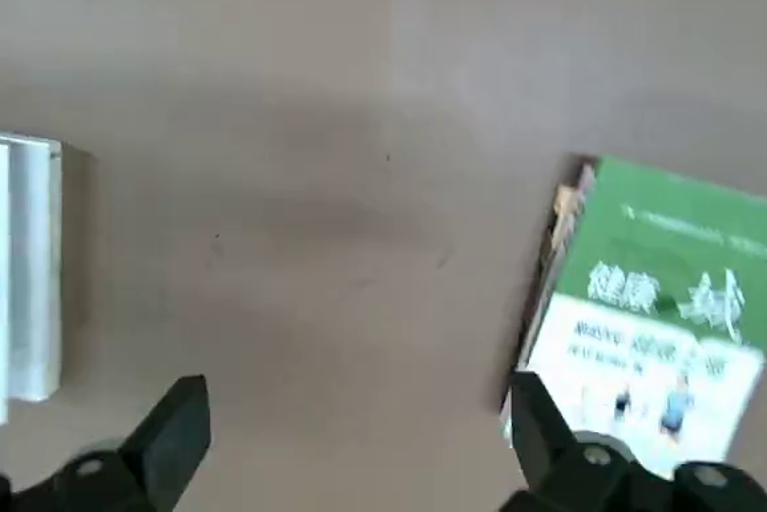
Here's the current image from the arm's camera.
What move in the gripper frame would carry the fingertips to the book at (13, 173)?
Left: 30.9 cm / up: 4.1 cm / forward: 27.6 cm.
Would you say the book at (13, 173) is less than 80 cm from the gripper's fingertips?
Yes.
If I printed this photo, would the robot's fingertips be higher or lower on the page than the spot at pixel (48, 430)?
Higher.
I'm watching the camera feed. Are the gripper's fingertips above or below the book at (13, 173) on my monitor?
Below.
